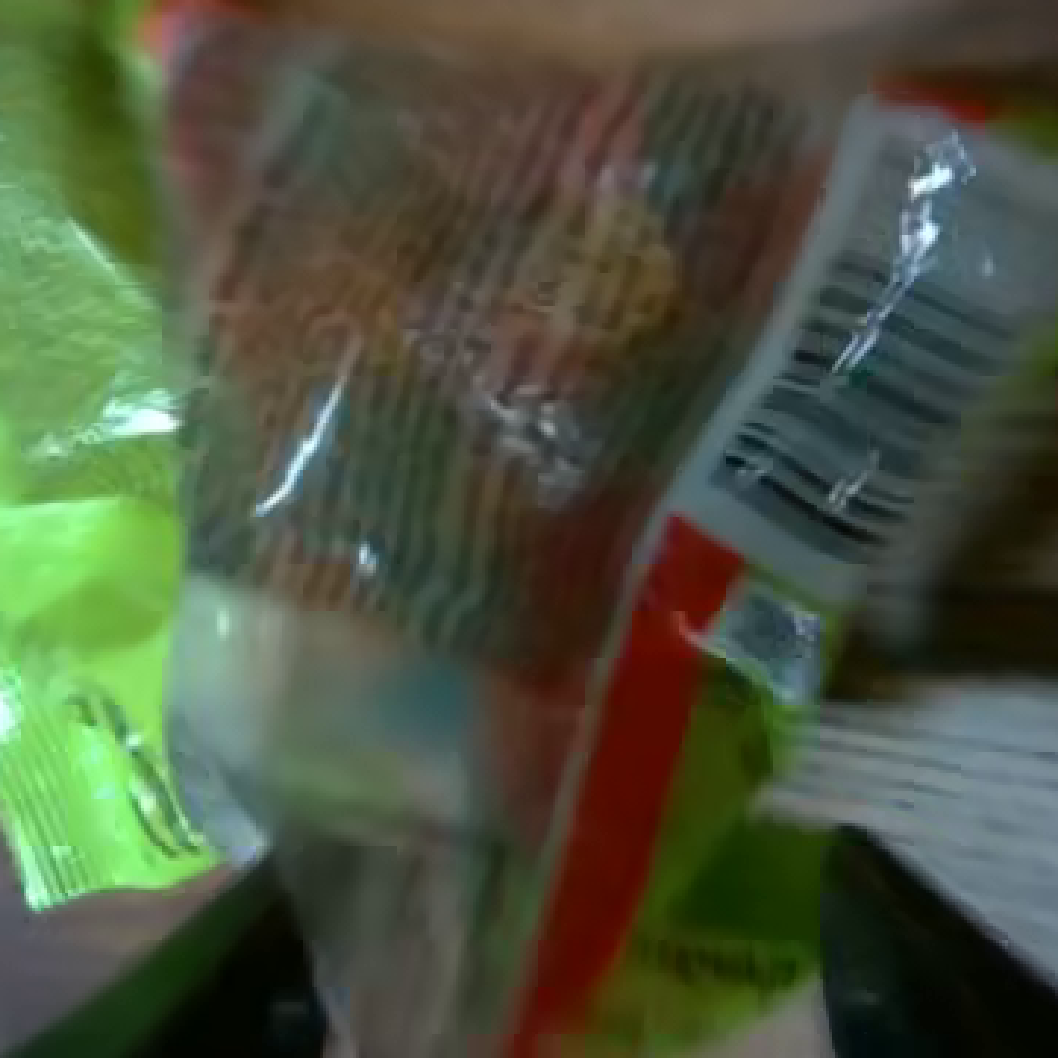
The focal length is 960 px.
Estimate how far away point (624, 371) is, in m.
0.080
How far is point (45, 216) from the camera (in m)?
0.097
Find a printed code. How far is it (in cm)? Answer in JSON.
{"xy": [959, 254], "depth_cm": 7.4}
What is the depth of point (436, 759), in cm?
8.2
